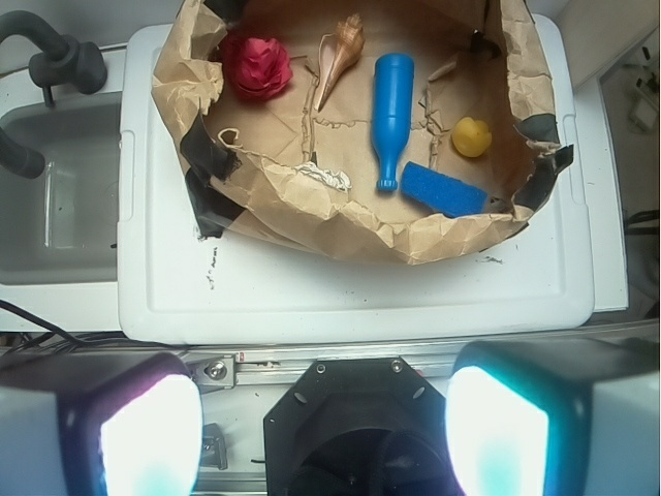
For a two-finger grasp, how wide is the glossy blue bottle? Tell me briefly. -> In reality, the glossy blue bottle is 0.03 metres wide.
distance the blue sponge seen at (445, 190) and the basin seen at (77, 196)
Use a full sentence. -> The actual distance between the blue sponge and the basin is close to 0.35 metres.
Measure the glossy blue bottle for me, longest side. Use a full sentence. -> From one end to the other, the glossy blue bottle is roughly 0.12 metres.
Looking at this photo, what's the depth of the basin? Use a full sentence. -> The distance from the camera to the basin is 0.33 metres.
